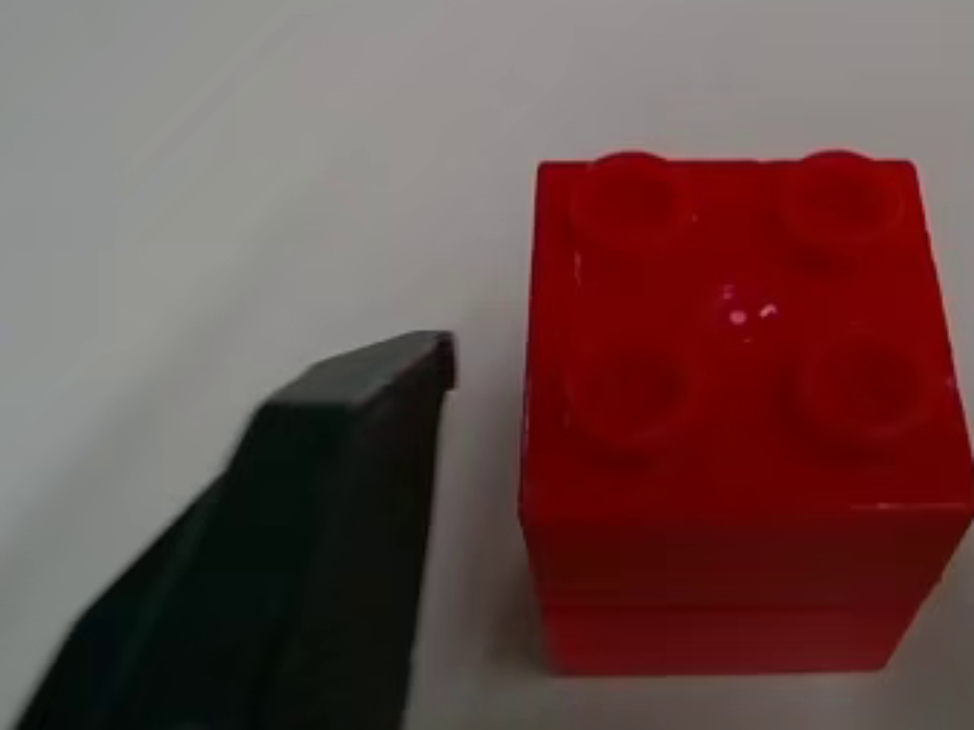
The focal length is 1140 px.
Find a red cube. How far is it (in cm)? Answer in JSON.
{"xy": [754, 490], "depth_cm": 7.9}
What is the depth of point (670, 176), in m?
0.09
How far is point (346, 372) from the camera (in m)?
0.09
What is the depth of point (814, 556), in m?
0.08
